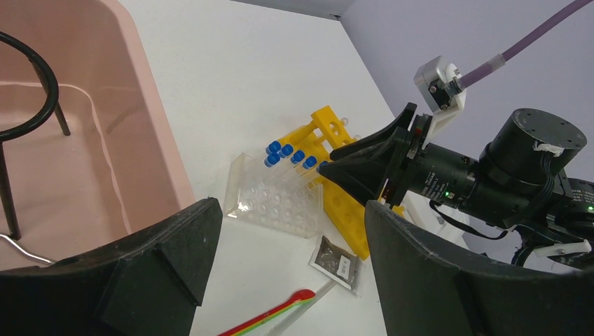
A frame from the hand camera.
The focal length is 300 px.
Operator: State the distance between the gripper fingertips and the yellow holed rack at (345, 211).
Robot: ~35.0 cm
